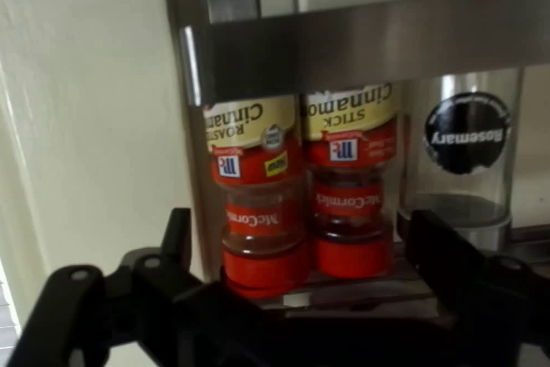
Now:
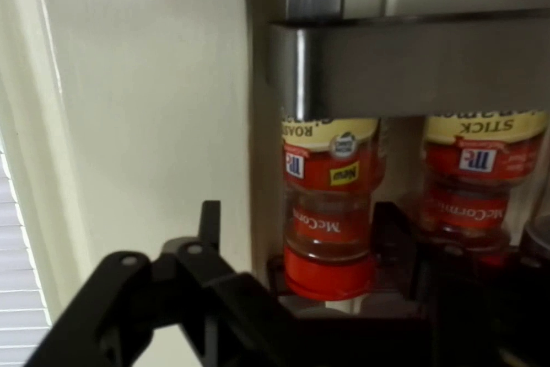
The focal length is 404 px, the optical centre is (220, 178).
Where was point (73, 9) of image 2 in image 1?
[17, 38]
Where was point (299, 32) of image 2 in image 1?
[187, 29]
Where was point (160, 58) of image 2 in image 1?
[99, 76]
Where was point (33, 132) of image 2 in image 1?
[8, 167]
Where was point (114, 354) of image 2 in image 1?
on the gripper
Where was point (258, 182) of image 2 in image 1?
[204, 185]
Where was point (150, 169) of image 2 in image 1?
[100, 178]
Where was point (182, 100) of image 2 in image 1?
[123, 112]
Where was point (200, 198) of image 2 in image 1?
[150, 203]
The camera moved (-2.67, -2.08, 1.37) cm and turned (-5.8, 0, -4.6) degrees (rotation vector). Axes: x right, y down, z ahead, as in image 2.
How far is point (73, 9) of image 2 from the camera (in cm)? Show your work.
In image 1: (17, 38)
Lens distortion: small
Corrected for the turn = (17, 38) rotated by (5.8, 0, 4.6) degrees = (22, -26)
Parallax in x = 22 − 73 = -51 px
Pixels from centre = 22 − 220 = -198 px
Depth = (focal length × move right − pixels from centre × move ahead) / parallax = (404 × (-2.67) − (-198) × 1.37) / (-51) = (-1078.68 − (-271.26)) / (-51) = -807.42 / (-51) = 15.8 cm
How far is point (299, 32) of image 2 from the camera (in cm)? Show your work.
In image 1: (187, 29)
Lens distortion: small
Corrected for the turn = (187, 29) rotated by (5.8, 0, 4.6) degrees = (200, -22)
Parallax in x = 200 − 299 = -99 px
Pixels from centre = 200 − 220 = -20 px
Depth = (focal length × move right − pixels from centre × move ahead) / parallax = (404 × (-2.67) − (-20) × 1.37) / (-99) = (-1078.68 − (-27.4)) / (-99) = -1051.28 / (-99) = 10.6 cm
